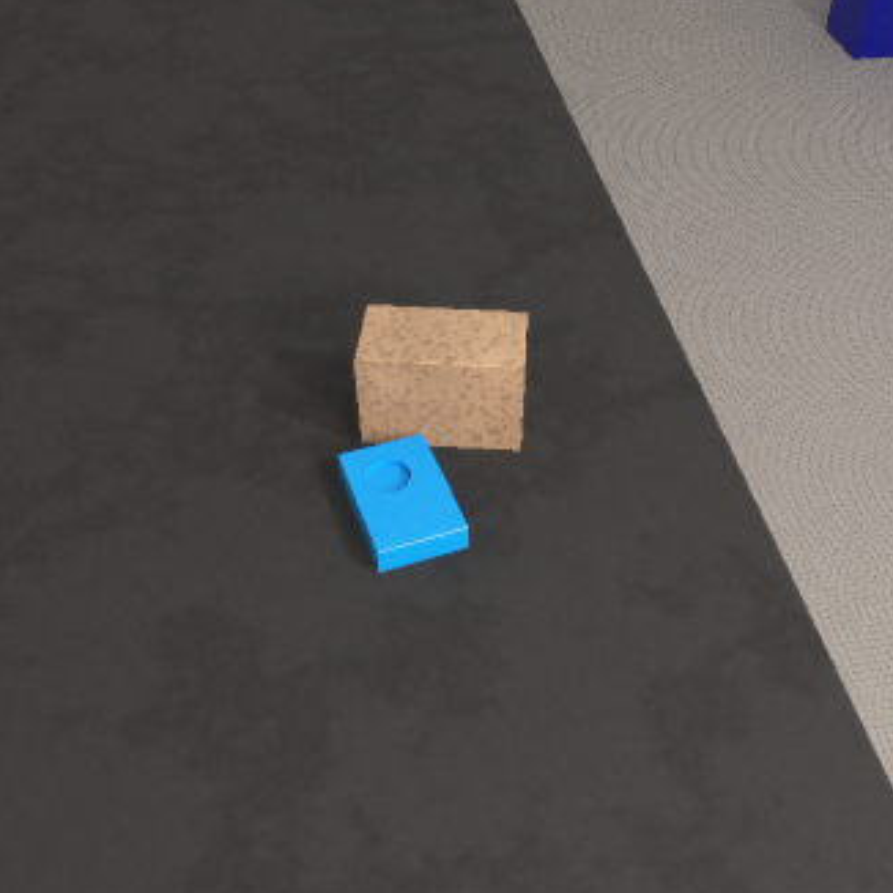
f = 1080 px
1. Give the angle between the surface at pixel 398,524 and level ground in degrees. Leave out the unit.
0
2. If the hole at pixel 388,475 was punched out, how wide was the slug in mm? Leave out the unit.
21
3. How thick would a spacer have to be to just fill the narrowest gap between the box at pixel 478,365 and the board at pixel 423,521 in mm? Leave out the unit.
4
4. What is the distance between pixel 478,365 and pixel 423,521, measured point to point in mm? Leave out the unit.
74
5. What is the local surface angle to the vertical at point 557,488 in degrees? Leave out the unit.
90
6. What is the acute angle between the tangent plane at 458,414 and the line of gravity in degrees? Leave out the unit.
0
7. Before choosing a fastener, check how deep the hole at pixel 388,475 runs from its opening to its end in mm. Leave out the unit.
4
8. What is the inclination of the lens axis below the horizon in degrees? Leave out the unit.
44
